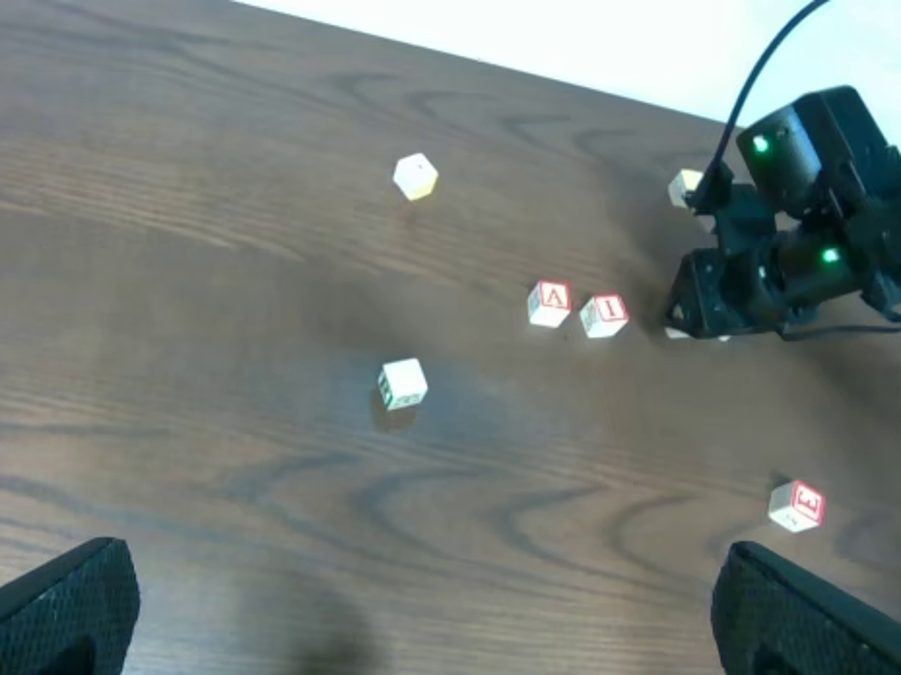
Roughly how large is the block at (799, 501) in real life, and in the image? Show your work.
Actual size ≈ 4.4 cm
Edge pixels: (786, 529), (808, 485)
Size in the image = √((808 - 786)² + (529 - 485)²) = 49 px
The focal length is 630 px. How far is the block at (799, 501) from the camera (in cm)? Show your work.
Depth = focal length · actual size / size in the image = 630 · 4.4 / 49 = 56.6 cm
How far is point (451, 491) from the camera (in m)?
0.509
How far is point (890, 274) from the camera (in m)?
0.352
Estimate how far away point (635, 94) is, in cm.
82.3
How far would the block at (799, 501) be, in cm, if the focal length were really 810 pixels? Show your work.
Depth = focal length · actual size / size in the image = 810 · 4.4 / 49 = 72.7 cm
